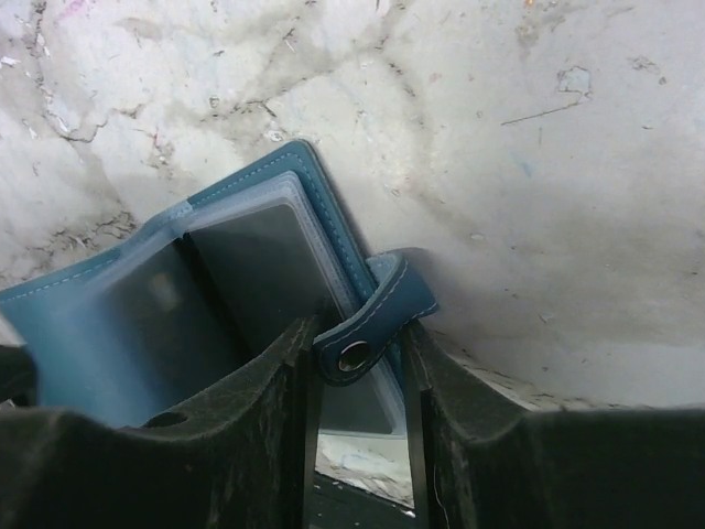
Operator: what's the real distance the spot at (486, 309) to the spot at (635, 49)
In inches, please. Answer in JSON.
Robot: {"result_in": 2.8}
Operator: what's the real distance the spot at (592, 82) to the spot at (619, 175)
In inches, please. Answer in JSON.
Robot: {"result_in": 0.8}
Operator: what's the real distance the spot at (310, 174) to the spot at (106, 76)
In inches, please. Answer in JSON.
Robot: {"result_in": 3.3}
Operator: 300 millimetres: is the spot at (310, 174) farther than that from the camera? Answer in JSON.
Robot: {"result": false}
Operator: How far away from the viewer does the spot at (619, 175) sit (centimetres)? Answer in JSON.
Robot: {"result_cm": 10.1}
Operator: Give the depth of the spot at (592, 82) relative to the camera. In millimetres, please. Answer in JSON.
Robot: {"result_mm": 96}
